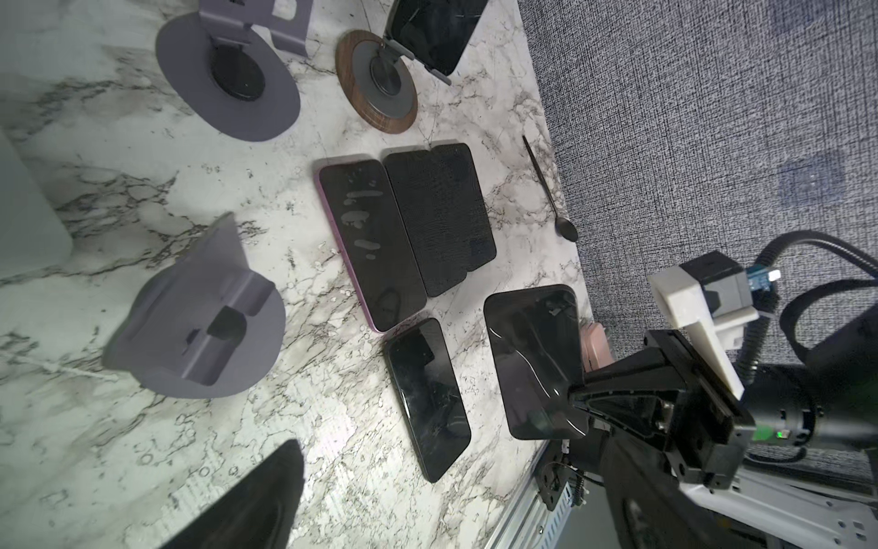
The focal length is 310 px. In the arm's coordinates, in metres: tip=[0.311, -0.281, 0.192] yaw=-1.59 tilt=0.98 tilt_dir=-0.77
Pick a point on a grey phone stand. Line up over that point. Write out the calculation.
Grey phone stand: pixel (196, 302)
Where the gripper would land: (264, 393)
Offset right in the image ≈ -0.055 m
Offset up in the image ≈ 0.049 m
Image right, in the arm's axes = (cos(yaw), sin(yaw)) = (cos(-1.59), sin(-1.59)) = (-0.019, -1.000)
Image up, in the arm's axes = (-sin(yaw), cos(yaw)) = (1.000, -0.019)
Move = offset right * image right + offset up * image up = -0.055 * (-0.019, -1.000) + 0.049 * (1.000, -0.019) = (0.050, 0.054) m
Target = tip + move = (0.311, -0.281) + (0.050, 0.054) = (0.361, -0.227) m
Length of the move = sqrt(0.050^2 + 0.054^2) = 0.074 m
Lined up to begin with (within 0.02 m)? 0.074 >= 0.02, so no
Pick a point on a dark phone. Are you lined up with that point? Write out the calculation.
Dark phone: pixel (416, 351)
Where the gripper would land: (264, 393)
Offset right in the image ≈ 0.131 m
Offset up in the image ≈ 0.026 m
Image right, in the arm's axes = (cos(yaw), sin(yaw)) = (cos(-1.59), sin(-1.59)) = (-0.019, -1.000)
Image up, in the arm's axes = (-sin(yaw), cos(yaw)) = (1.000, -0.019)
Move = offset right * image right + offset up * image up = 0.131 * (-0.019, -1.000) + 0.026 * (1.000, -0.019) = (0.024, -0.131) m
Target = tip + move = (0.311, -0.281) + (0.024, -0.131) = (0.335, -0.412) m
Length of the move = sqrt(0.024^2 + (-0.131)^2) = 0.133 m
Lined up (within 0.02 m)? 0.133 >= 0.02, so no
